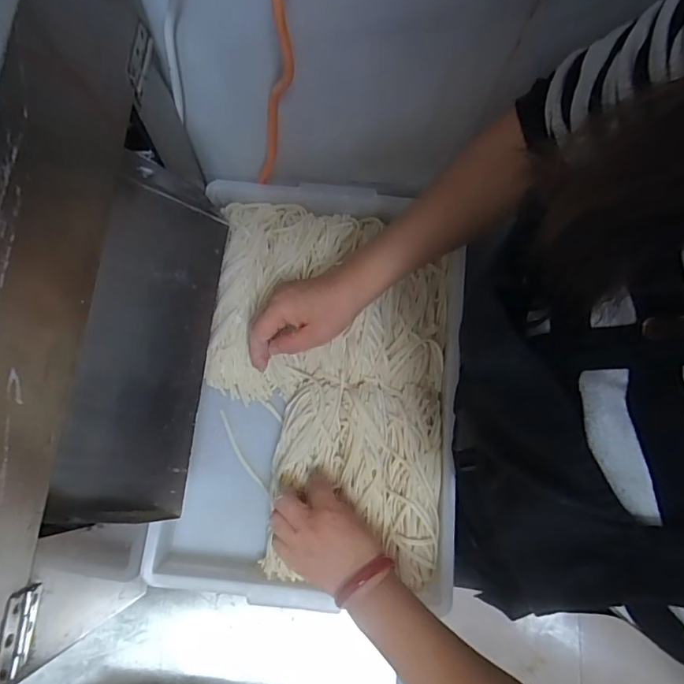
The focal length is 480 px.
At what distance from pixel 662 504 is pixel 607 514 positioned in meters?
0.020

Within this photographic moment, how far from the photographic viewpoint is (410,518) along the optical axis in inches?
17.48

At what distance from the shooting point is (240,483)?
1.574 feet

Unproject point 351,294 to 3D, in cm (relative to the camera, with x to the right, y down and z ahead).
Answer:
(0.8, -3.9, 40.6)

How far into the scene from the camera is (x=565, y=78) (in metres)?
0.330

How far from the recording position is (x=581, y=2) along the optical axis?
336 mm

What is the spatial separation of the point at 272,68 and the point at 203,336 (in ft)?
0.775

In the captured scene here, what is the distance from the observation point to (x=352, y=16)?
0.359 meters

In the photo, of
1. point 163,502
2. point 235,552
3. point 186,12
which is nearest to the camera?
point 186,12

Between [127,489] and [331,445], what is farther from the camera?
[331,445]

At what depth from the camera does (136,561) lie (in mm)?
426

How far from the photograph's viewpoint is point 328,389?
0.481m

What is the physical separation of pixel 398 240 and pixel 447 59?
0.159 meters

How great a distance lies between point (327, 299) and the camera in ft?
1.328

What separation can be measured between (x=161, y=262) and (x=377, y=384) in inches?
9.46

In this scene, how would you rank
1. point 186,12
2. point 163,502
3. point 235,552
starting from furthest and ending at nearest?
point 235,552 → point 163,502 → point 186,12

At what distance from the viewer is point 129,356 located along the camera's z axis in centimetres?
39.3

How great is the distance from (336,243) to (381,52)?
0.182 metres

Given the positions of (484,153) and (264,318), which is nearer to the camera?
(484,153)

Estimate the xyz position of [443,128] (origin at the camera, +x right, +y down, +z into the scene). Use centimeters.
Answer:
(10.0, -21.1, 49.8)

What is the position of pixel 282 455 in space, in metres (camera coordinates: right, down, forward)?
(-0.060, 0.114, 0.463)

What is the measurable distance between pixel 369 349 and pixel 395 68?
250 mm

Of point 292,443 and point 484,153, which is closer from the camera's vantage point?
point 484,153
